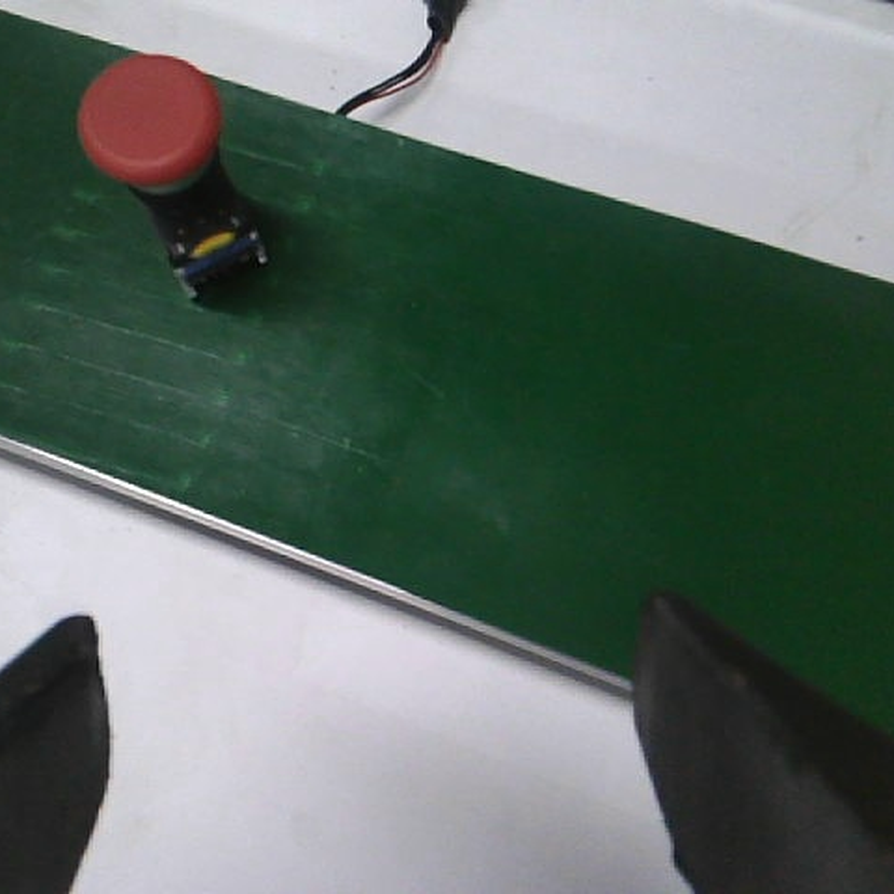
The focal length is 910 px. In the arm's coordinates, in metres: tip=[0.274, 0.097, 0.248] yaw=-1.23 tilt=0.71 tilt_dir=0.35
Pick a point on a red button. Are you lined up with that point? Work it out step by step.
Red button: pixel (149, 116)
Spot straight below the gripper: (391, 735)
Error right in the image ≈ -0.056 m
Error up in the image ≈ 0.141 m
Image right, in the arm's axes = (cos(yaw), sin(yaw)) = (cos(-1.23), sin(-1.23)) = (0.334, -0.942)
Image up, in the arm's axes = (-sin(yaw), cos(yaw)) = (0.942, 0.334)
Move = error right × image right + error up × image up = -0.056 × (0.334, -0.942) + 0.141 × (0.942, 0.334) = (0.114, 0.100) m
New position = tip + move = (0.274, 0.097) + (0.114, 0.100) = (0.388, 0.197) m
Length of the move = √(0.114² + 0.100²) = 0.152 m
Lined up (within 0.02 m)? 0.152 ≥ 0.02, so no
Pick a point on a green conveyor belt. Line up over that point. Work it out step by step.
Green conveyor belt: pixel (539, 401)
Spot straight below the gripper: (391, 735)
Error right in the image ≈ 0.049 m
Error up in the image ≈ 0.097 m
Image right, in the arm's axes = (cos(yaw), sin(yaw)) = (cos(-1.23), sin(-1.23)) = (0.334, -0.942)
Image up, in the arm's axes = (-sin(yaw), cos(yaw)) = (0.942, 0.334)
Move = error right × image right + error up × image up = 0.049 × (0.334, -0.942) + 0.097 × (0.942, 0.334) = (0.108, -0.014) m
New position = tip + move = (0.274, 0.097) + (0.108, -0.014) = (0.382, 0.083) m
Length of the move = √(0.108² + (-0.014)²) = 0.109 m
Lined up before moving (within 0.02 m)? 0.109 ≥ 0.02, so no
